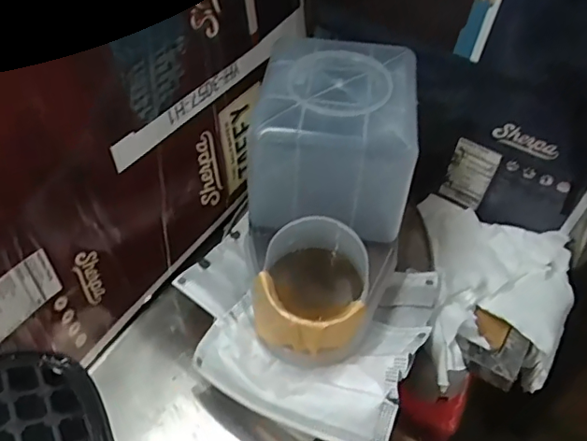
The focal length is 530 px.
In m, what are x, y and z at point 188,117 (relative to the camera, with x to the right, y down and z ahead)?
(-0.094, -0.092, 0.472)

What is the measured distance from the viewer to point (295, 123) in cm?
40.6

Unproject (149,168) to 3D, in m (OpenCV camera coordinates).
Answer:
(-0.123, -0.044, 0.451)

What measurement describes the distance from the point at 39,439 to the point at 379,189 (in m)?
0.285

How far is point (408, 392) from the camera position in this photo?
2.276ft

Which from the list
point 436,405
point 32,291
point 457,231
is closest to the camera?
point 32,291

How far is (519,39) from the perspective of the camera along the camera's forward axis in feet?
1.653

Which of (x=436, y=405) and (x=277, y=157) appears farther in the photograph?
(x=436, y=405)

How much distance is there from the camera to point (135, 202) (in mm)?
462

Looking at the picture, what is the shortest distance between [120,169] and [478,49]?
328 mm

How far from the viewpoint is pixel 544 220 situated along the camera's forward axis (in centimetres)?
53.9

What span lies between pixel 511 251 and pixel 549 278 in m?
0.043

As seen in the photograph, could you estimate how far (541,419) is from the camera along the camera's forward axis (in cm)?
107.0

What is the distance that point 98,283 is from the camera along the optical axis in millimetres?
442

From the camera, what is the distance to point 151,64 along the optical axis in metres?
0.415

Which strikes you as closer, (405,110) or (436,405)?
(405,110)

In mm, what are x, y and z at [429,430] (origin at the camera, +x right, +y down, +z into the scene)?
(178, 274, 692)

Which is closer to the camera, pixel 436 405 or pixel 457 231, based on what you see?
pixel 457 231

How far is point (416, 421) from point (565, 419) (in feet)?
1.699

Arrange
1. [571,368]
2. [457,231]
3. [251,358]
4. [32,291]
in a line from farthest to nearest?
[571,368], [457,231], [251,358], [32,291]

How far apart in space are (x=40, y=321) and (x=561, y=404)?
98.0cm

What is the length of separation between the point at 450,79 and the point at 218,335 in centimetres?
32.3

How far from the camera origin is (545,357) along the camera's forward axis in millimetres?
480
